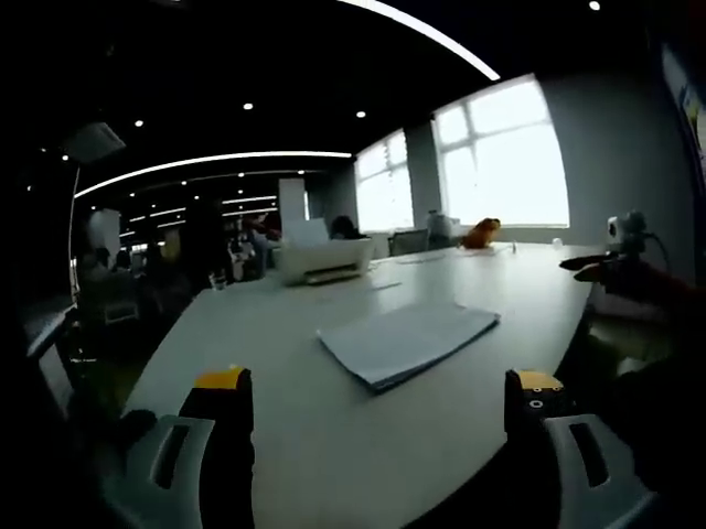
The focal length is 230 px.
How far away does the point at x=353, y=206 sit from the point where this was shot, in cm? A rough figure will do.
roughly 521 cm
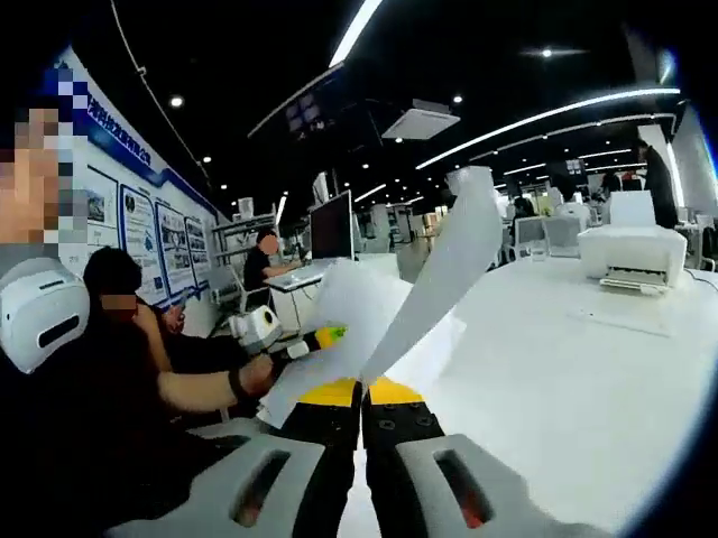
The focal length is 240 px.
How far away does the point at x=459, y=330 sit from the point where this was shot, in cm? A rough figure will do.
roughly 36 cm
